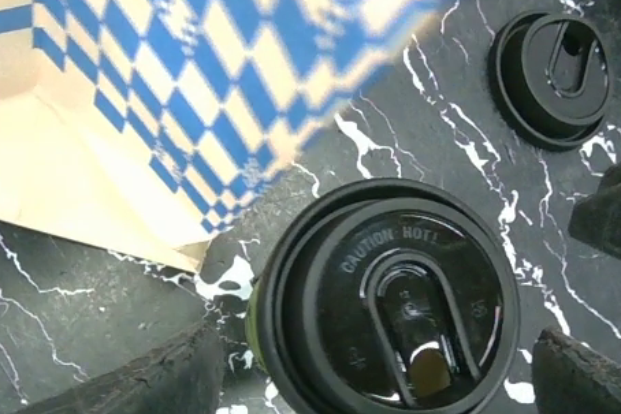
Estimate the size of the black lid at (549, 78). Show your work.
Actual size ≈ 8.1 cm
Opposite edges: (549, 14), (549, 149)
Apparent size = 149 − 14 = 135 px
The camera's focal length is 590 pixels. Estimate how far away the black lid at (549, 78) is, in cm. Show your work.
Depth = focal length × actual size / apparent size = 590 × 8.1 / 135 = 35.4 cm
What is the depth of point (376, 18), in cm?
7.0
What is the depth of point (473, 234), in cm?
19.0
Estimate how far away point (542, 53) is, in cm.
35.1
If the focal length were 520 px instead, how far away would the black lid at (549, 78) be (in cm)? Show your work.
Depth = focal length × actual size / apparent size = 520 × 8.1 / 135 = 31.2 cm
